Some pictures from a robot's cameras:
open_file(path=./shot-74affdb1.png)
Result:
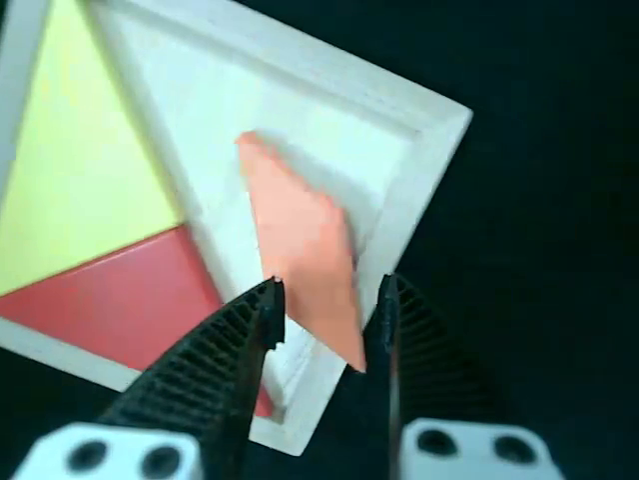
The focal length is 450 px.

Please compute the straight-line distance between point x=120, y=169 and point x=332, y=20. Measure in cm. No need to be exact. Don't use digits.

Seven centimetres.

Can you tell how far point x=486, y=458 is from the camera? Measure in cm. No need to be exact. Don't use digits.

Seven centimetres.

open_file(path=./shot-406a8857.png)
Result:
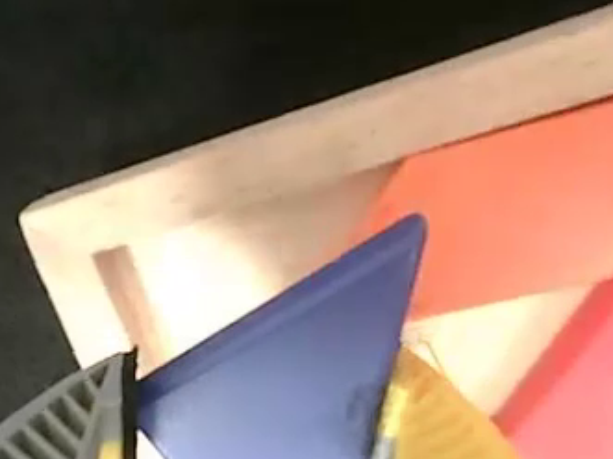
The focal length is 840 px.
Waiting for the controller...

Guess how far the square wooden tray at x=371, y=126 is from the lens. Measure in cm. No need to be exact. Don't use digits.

Twelve centimetres.

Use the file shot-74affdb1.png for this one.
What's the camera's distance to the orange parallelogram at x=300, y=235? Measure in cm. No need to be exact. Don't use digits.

Fourteen centimetres.

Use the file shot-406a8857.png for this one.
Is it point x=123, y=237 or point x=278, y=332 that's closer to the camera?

Point x=278, y=332.

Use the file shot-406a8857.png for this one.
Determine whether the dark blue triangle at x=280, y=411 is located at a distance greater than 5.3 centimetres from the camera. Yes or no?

Yes.

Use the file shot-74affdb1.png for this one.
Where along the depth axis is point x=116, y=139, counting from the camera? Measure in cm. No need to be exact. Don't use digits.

Thirteen centimetres.

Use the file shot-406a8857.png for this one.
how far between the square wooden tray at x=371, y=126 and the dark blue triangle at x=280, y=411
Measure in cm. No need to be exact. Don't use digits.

Four centimetres.

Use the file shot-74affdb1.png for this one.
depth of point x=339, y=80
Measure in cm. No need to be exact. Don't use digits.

Thirteen centimetres.

